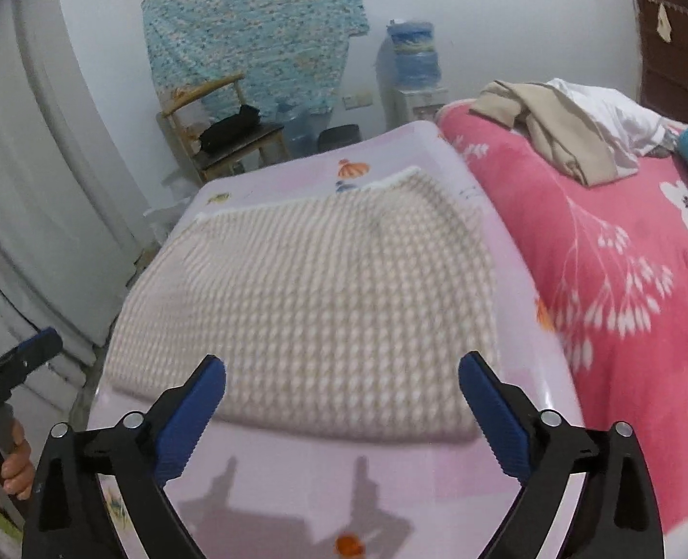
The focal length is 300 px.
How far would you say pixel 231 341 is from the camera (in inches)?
9.90

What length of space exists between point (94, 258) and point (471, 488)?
163.5cm

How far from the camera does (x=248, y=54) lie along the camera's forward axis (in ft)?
4.17

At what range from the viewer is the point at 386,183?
360mm

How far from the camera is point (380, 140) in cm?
57.7

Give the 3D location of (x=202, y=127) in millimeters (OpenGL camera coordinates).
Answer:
(-830, 892, -1430)

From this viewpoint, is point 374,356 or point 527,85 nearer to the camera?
point 374,356

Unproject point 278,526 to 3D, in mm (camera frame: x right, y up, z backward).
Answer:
(-53, -200, -174)

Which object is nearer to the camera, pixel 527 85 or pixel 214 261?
pixel 214 261

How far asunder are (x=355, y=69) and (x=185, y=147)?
3.391ft

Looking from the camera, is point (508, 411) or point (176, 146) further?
point (176, 146)

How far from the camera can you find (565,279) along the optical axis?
0.24m

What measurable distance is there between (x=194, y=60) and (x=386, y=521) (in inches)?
80.72

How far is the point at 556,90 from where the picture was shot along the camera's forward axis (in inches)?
14.14

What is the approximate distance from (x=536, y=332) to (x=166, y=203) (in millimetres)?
1821

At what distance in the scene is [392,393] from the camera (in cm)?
19.9

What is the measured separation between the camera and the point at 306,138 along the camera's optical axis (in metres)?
1.57

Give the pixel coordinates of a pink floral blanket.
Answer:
(624, 298)
